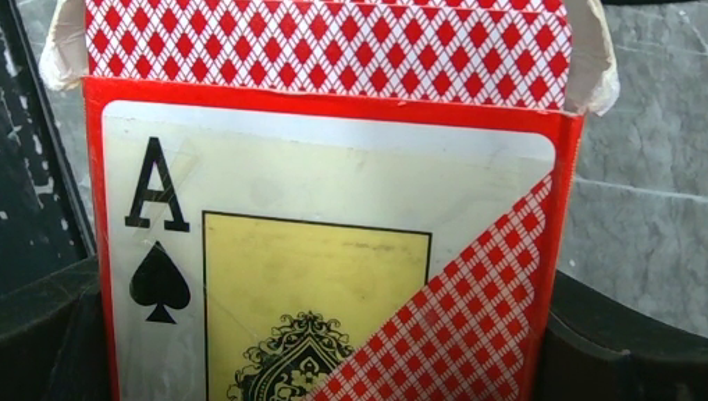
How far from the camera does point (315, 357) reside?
8.8 centimetres

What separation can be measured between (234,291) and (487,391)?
0.04 meters

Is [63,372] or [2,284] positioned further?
[2,284]

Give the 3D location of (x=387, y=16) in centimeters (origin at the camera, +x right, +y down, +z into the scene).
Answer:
(0.4, -2.3, 7.2)

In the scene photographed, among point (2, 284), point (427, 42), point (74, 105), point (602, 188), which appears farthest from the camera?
point (602, 188)

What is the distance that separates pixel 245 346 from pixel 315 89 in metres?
0.04

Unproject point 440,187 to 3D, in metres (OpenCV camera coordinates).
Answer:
(0.011, -0.002, 0.077)

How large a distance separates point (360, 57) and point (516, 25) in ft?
0.06

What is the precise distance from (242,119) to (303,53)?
0.039ft

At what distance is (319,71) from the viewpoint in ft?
0.24

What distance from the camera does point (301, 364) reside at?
3.50 inches

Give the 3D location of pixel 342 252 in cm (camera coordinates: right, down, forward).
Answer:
(-0.2, 0.7, 8.2)

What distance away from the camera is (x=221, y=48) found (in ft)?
0.25

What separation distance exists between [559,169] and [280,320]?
43 millimetres

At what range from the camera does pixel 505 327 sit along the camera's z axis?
8.3cm

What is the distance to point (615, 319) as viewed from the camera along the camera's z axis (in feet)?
0.27

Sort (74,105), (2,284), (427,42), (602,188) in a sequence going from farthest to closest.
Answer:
(602,188) > (2,284) > (74,105) > (427,42)

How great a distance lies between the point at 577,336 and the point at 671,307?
34.0cm

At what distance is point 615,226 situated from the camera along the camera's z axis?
34.8 centimetres

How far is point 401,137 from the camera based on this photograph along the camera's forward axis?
76 mm

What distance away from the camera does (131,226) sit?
0.09 metres

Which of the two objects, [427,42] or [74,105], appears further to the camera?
[74,105]

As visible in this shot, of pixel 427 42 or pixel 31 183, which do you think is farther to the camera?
pixel 31 183
